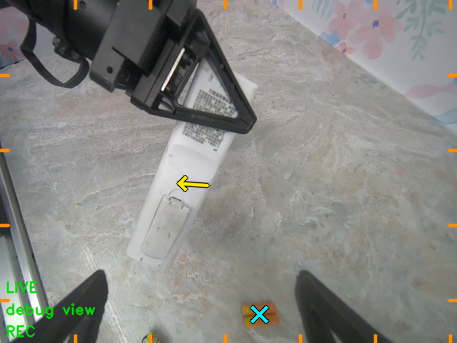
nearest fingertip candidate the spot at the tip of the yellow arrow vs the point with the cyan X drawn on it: the spot at the tip of the yellow arrow
